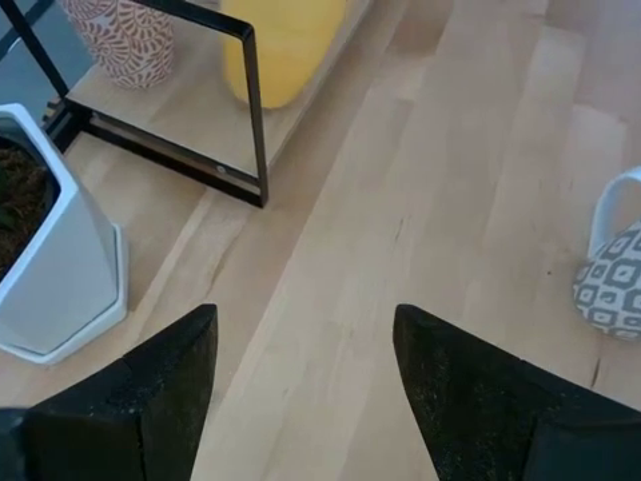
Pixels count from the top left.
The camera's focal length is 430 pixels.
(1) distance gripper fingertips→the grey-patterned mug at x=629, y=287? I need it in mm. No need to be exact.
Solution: Something like 276 millimetres.
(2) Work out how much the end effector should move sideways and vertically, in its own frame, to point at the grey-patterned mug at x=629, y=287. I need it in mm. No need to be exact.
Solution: Move the gripper 222 millimetres right and 63 millimetres down.
